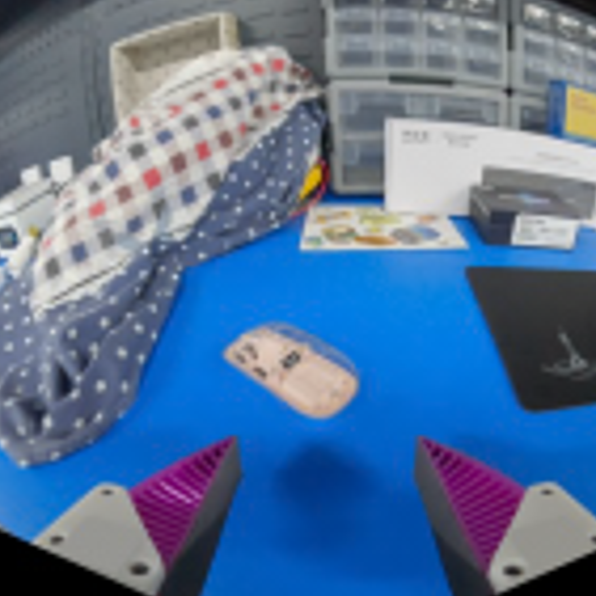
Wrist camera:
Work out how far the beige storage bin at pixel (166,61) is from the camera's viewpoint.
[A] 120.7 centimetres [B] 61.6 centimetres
B
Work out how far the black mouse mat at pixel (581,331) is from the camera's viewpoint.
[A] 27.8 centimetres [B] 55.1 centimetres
A
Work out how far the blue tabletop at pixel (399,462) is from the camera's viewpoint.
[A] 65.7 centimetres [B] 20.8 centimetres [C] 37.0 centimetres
B
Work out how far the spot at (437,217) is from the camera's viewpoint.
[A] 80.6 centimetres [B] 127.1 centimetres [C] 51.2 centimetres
C
